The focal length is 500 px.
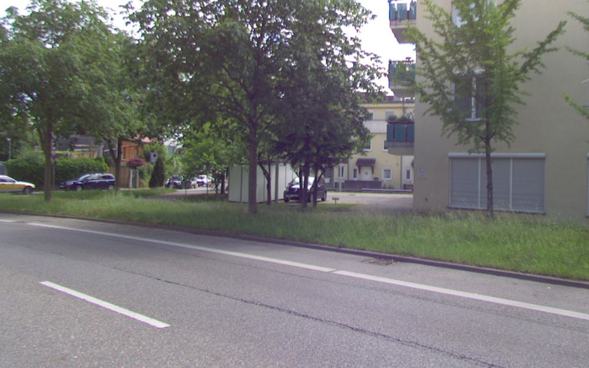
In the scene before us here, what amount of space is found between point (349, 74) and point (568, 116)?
9008mm

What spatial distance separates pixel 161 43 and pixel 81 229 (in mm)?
5843

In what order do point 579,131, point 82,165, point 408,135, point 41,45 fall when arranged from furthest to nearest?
1. point 82,165
2. point 408,135
3. point 41,45
4. point 579,131

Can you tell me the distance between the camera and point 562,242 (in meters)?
8.56

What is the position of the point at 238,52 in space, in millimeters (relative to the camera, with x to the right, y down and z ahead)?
(-1201, -2799, 10894)

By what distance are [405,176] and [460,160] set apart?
30150 mm

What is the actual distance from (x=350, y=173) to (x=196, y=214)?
35631 millimetres

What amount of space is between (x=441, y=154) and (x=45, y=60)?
1502cm

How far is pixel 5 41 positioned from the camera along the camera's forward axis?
1970 cm

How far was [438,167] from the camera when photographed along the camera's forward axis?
62.2 feet

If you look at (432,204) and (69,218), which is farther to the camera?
(432,204)

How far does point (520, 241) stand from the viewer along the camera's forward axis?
29.4ft

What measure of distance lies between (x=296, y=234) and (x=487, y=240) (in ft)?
13.5

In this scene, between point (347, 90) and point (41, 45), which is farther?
point (41, 45)

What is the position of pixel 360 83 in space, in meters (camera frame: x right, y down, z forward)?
(1.60, -2.35, 11.74)

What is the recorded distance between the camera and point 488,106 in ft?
48.3

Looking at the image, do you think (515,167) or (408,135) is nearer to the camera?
(515,167)

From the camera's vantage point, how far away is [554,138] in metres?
16.3

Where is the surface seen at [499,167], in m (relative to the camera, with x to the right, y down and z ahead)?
(7.50, -0.58, 17.58)

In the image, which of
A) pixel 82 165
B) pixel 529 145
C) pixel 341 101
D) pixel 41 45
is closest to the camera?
pixel 341 101

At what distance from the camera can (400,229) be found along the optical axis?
1081cm

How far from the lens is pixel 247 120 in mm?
14396

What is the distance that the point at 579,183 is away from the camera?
51.8ft
